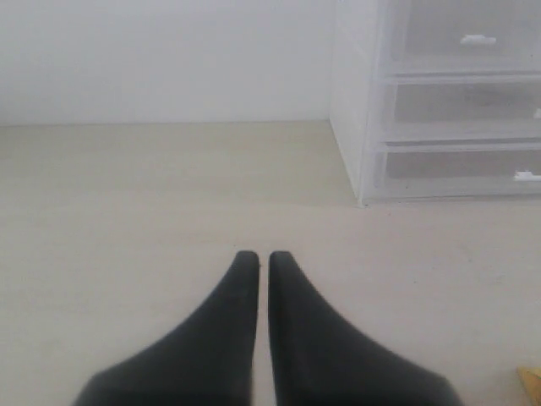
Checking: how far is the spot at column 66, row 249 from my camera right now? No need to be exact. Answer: 0.43 m
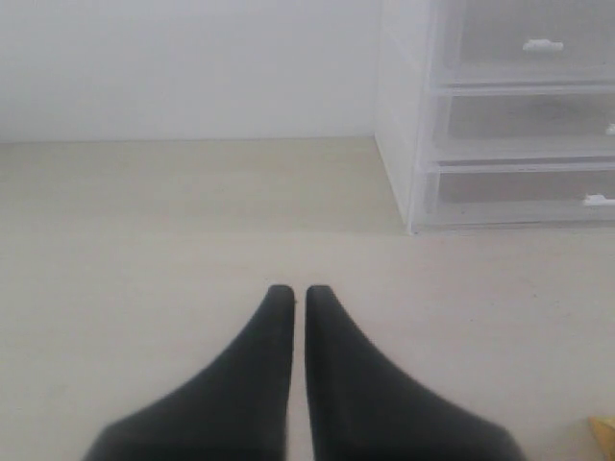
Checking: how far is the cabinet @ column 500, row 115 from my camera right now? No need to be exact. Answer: 0.43 m
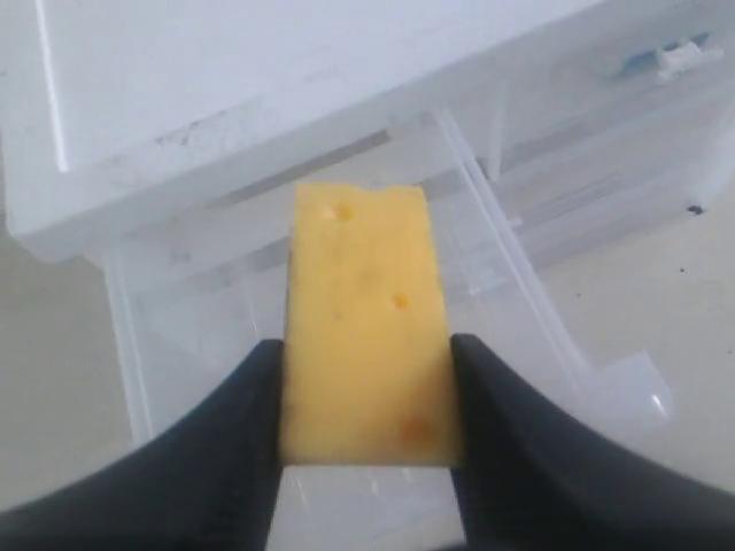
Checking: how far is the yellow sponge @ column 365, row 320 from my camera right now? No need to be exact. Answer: 0.12 m
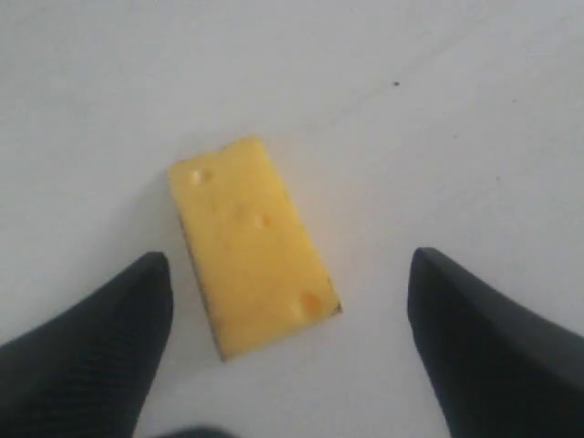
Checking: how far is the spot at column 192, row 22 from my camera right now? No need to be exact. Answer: 0.16 m
